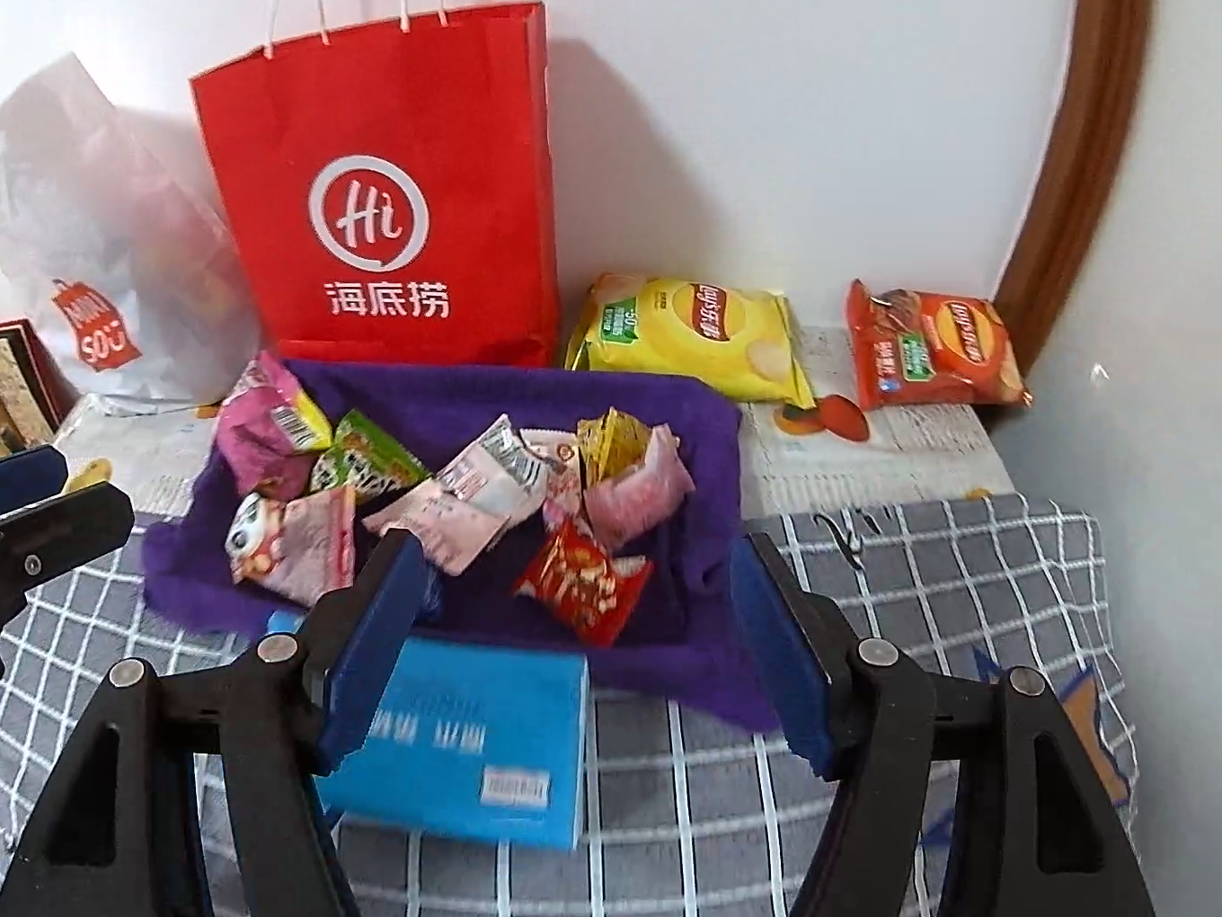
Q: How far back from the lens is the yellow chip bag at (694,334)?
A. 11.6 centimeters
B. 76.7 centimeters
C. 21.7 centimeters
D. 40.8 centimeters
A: D
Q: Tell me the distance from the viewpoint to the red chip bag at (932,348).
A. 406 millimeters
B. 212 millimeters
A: A
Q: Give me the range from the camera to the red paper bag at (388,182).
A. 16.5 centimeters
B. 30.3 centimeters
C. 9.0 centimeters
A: B
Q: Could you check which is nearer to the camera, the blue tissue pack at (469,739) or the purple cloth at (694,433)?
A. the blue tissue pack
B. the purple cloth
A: A
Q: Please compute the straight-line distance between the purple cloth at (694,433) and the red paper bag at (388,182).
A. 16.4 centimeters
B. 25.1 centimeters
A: B
